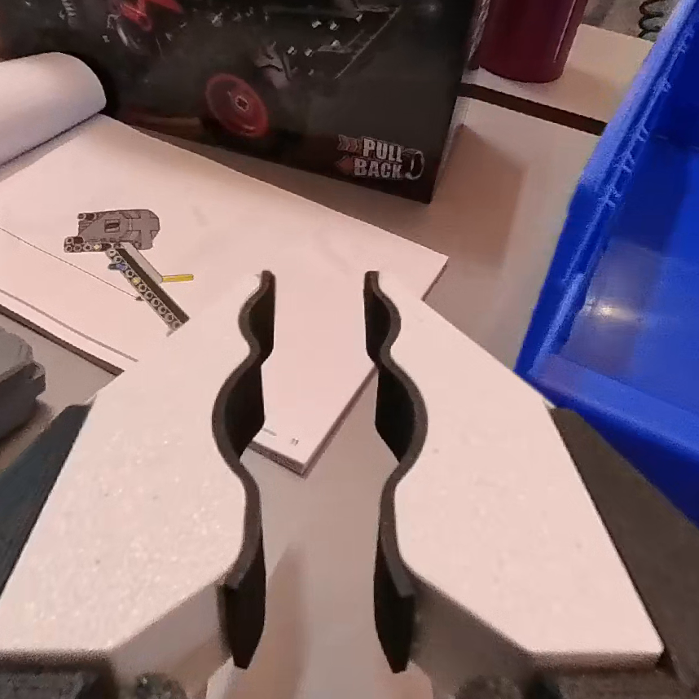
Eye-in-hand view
1. how far the surface at (324, 447) from the instruction booklet located at (12, 104)
[a] 21 cm [b] 5 cm [c] 44 cm [d] 10 cm
a
2. does the instruction booklet located at (12, 104) exceed 36 cm in distance from the camera
[a] No [b] Yes
a
3. Which is further off, the surface at (670, 104) or the surface at (324, 447)?
[a] the surface at (670, 104) [b] the surface at (324, 447)
a
4. does the surface at (26, 119) exceed 21 cm in distance from the camera
[a] No [b] Yes
b
5. So is the surface at (536, 439) further from the camera than 4 cm, would you say?
[a] Yes [b] No
a
6. Length of the straight line joining the surface at (670, 104) and the surface at (536, 439)?
[a] 75 cm [b] 36 cm
b
